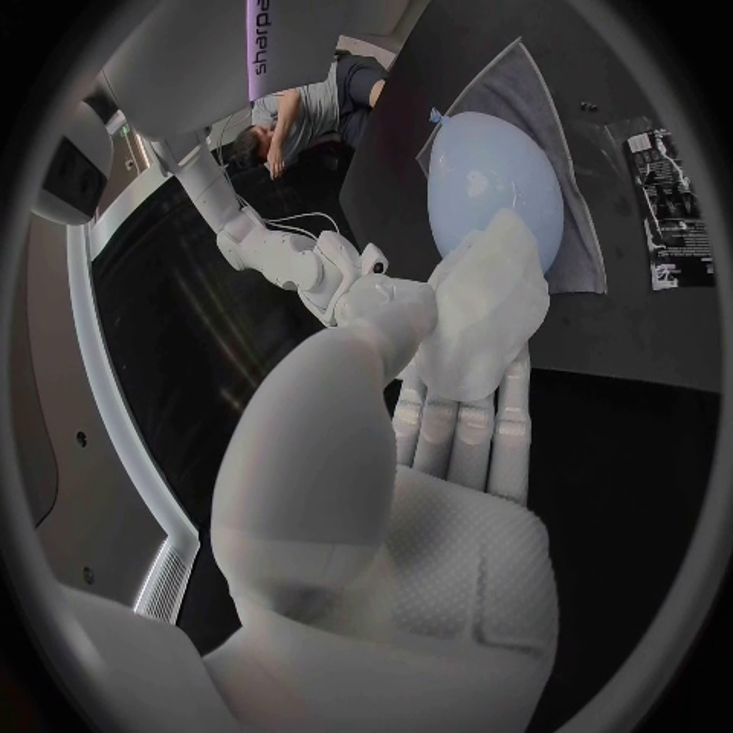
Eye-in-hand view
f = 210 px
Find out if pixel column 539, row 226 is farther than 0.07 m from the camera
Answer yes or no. Yes.
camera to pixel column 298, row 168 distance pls Roughly 1.065 m.
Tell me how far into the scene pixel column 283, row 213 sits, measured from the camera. Roughly 1.054 m.
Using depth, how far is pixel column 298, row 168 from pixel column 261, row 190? Roughly 0.266 m.
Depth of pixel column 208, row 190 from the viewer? Roughly 0.295 m.
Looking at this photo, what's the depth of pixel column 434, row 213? Roughly 0.213 m.
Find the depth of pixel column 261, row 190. Roughly 0.995 m.
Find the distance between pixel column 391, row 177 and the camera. Roughly 0.422 m.
